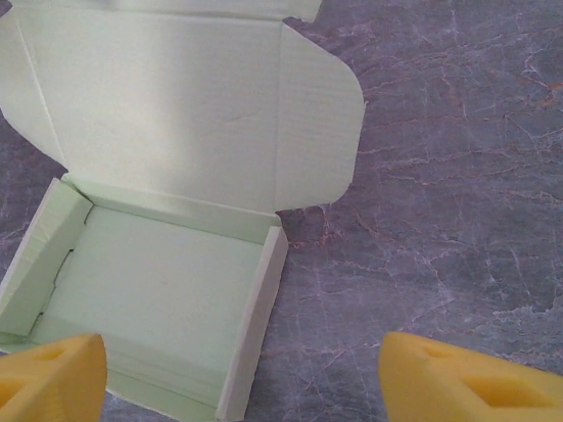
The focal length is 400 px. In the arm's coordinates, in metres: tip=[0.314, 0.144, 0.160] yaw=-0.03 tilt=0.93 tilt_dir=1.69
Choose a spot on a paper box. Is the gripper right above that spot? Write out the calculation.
Paper box: pixel (166, 297)
Spot straight below the gripper: (292, 379)
Error right in the picture: about -0.077 m
Error up in the picture: about 0.047 m
Picture right, in the arm's axes = (cos(yaw), sin(yaw)) = (cos(-0.03), sin(-0.03)) = (1.000, -0.030)
Picture up, in the arm's axes = (-sin(yaw), cos(yaw)) = (0.030, 1.000)
Move = error right * picture right + error up * picture up = -0.077 * (1.000, -0.030) + 0.047 * (0.030, 1.000) = (-0.076, 0.049) m
Target = tip + move = (0.314, 0.144) + (-0.076, 0.049) = (0.238, 0.193) m
Length of the move = sqrt((-0.076)^2 + 0.049^2) = 0.090 m
Lined up (within 0.02 m)? 0.090 >= 0.02, so no
